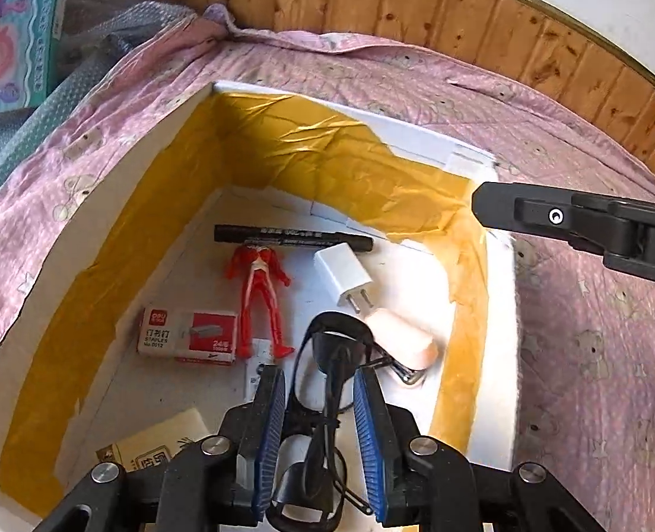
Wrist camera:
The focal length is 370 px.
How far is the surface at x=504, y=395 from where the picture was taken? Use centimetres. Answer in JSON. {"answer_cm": 13.9}
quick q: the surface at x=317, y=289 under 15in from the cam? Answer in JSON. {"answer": true}
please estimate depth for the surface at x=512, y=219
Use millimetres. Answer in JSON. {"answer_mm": 130}
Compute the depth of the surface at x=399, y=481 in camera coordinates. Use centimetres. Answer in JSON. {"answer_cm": 7.0}
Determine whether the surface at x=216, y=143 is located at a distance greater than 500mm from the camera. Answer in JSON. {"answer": false}
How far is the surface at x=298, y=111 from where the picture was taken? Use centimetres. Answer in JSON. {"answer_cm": 25.2}
